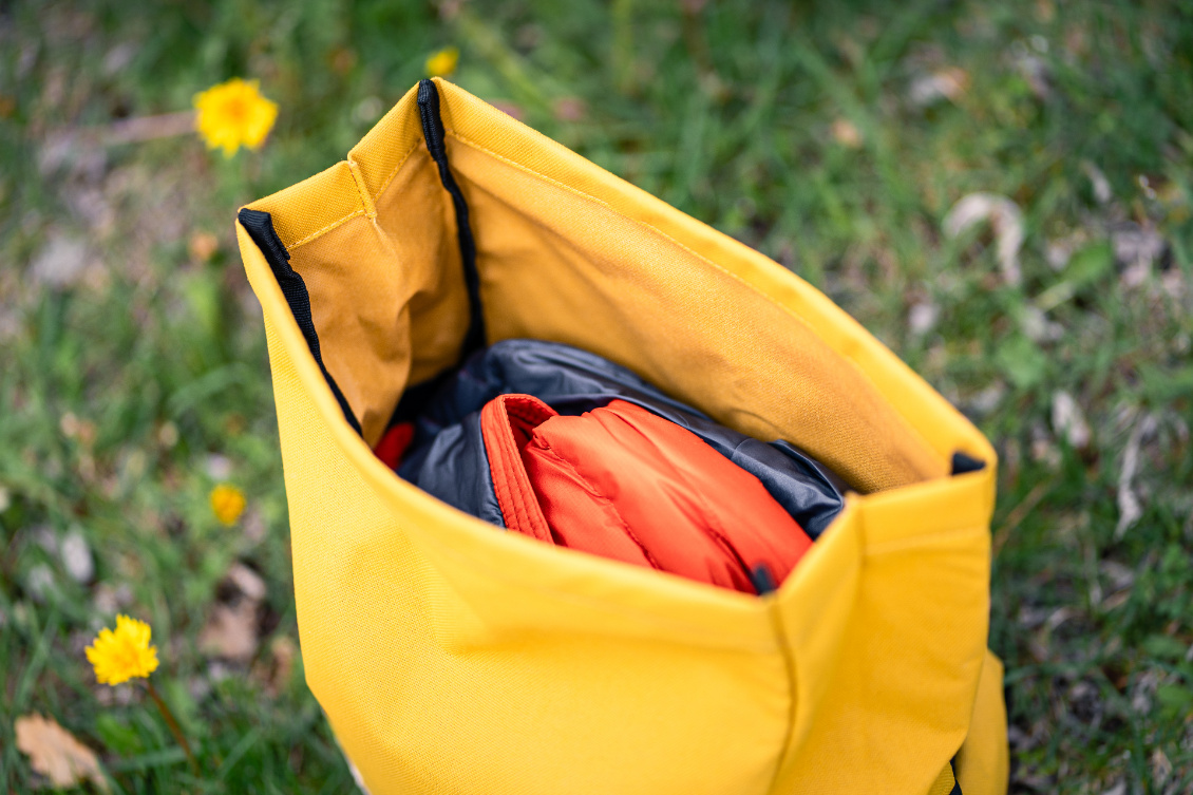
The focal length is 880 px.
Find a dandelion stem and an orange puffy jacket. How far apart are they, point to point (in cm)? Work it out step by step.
Dandelion stem: pixel (173, 725), depth ≈ 50.2 cm
Orange puffy jacket: pixel (636, 492), depth ≈ 39.3 cm
Offset in the image plane ≈ 29.7 cm
Depth offset = 50.2 - 39.3 = 10.9 cm
Distance = sqrt(offset in the image plane^2 + depth offset^2) = sqrt(29.7^2 + 10.9^2) = 31.6 cm
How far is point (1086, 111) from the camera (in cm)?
70.0
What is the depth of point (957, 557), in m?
0.33
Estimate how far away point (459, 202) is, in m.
0.48
